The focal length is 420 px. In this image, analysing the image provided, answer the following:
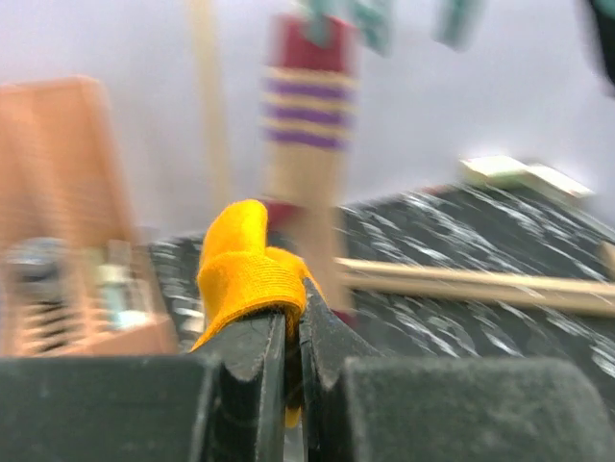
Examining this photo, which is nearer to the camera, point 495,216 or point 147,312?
point 147,312

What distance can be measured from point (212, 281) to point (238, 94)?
1.838 ft

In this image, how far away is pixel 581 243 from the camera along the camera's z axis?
0.703 meters

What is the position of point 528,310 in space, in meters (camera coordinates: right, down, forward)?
(0.304, 0.110, 0.575)

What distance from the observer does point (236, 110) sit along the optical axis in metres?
0.634

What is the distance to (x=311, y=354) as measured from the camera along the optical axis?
8.0 centimetres

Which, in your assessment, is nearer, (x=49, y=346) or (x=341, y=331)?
(x=341, y=331)

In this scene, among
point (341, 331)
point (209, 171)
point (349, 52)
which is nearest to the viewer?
point (341, 331)

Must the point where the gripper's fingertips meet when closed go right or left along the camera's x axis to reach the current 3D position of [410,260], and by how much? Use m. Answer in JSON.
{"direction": "right", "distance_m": 0.168}

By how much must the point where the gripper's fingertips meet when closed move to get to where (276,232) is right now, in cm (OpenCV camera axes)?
(-2.6, -1.8, 26.2)

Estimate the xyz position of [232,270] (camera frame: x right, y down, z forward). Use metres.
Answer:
(-0.020, 0.011, 0.110)

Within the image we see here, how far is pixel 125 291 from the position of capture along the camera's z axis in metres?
0.549

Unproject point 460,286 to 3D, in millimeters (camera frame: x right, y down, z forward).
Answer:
(212, 77, 578)

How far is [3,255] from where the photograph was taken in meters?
0.522

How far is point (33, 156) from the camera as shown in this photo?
0.465 m

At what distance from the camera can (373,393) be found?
0.105 feet

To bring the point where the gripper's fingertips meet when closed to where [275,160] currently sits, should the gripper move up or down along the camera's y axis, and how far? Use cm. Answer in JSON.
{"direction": "up", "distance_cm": 8.3}

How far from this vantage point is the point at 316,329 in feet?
0.307

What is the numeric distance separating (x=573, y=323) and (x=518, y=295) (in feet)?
0.248

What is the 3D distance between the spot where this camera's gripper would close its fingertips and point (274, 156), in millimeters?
245

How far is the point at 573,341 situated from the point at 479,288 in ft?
0.421

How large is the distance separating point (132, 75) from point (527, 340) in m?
0.626

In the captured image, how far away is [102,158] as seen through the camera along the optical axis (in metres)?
0.552

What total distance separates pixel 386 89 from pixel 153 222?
1.490 ft

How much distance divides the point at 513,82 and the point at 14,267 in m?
0.897

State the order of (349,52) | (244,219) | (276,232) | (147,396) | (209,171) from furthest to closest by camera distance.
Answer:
(209,171) > (276,232) > (349,52) > (244,219) > (147,396)

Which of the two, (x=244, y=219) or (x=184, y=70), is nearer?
(x=244, y=219)
